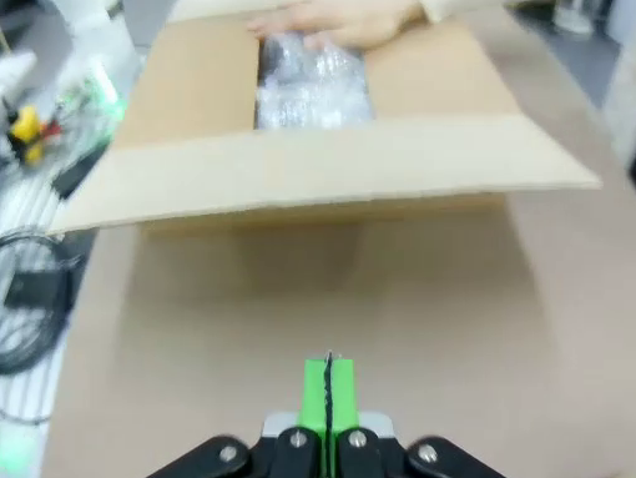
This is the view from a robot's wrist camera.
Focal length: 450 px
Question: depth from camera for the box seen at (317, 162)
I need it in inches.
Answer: 11.8 inches

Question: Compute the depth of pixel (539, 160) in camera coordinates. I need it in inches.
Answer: 10.8 inches

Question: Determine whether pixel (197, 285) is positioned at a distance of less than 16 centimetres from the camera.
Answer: No

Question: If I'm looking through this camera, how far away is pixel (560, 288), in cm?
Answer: 34.0 centimetres

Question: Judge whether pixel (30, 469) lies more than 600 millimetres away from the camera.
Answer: No

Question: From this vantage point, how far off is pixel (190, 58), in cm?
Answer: 43.8 centimetres

